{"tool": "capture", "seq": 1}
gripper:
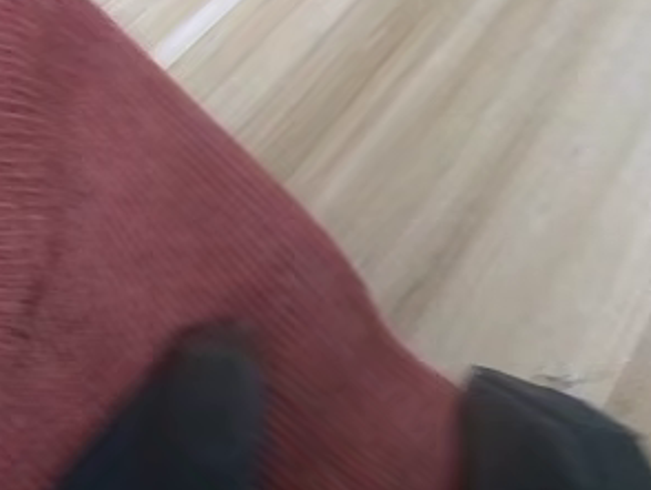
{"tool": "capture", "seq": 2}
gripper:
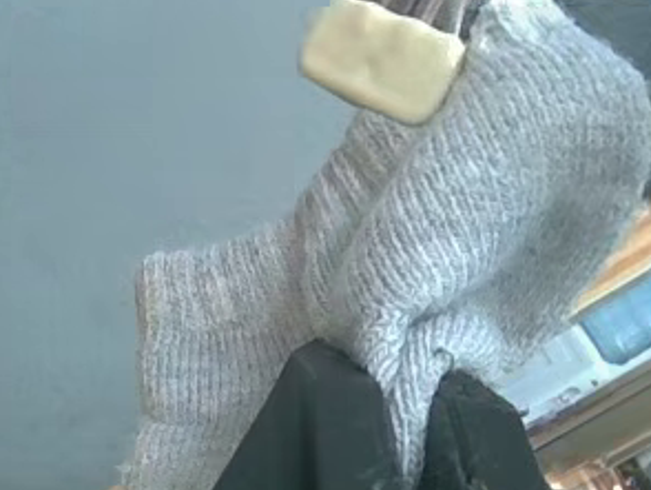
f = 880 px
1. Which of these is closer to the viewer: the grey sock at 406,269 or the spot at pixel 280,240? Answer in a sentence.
Of the grey sock at 406,269 and the spot at pixel 280,240, the shallower in depth is the grey sock at 406,269.
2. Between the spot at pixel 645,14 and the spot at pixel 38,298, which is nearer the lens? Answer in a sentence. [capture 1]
Looking at the spot at pixel 38,298 and the spot at pixel 645,14, the camera sits closer to the spot at pixel 38,298.
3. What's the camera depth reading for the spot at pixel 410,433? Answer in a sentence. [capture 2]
The spot at pixel 410,433 sits 0.078 m from the camera.
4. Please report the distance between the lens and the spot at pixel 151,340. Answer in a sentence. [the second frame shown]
The spot at pixel 151,340 has a depth from the camera of 0.116 m.
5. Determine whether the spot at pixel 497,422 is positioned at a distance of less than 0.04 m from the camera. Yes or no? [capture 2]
No.
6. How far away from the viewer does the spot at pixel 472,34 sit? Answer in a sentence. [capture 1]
The spot at pixel 472,34 appears at a camera distance of 0.150 m.
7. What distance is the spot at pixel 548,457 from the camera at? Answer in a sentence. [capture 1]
Measured from the camera, the spot at pixel 548,457 is 0.082 m away.
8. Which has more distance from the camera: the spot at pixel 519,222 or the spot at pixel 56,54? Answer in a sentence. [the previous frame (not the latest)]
Given the spot at pixel 56,54 and the spot at pixel 519,222, the farther one from the lens is the spot at pixel 519,222.
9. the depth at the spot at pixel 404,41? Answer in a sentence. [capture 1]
Along the camera's viewing axis, the spot at pixel 404,41 is 0.147 m out.
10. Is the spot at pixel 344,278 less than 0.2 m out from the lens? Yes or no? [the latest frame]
Yes.
